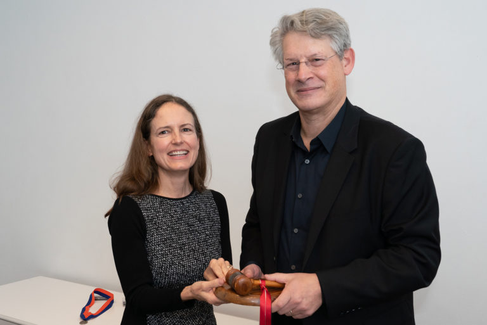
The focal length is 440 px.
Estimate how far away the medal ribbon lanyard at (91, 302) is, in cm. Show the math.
Edge pixels: (103, 288), (85, 321)
True size ≈ 24.2 cm
Size in pixels = √((103 − 85)² + (321 − 288)²) = 38 px
Depth = focal length × true size / size in pixels = 440 × 24.2 / 38 = 280.2 cm
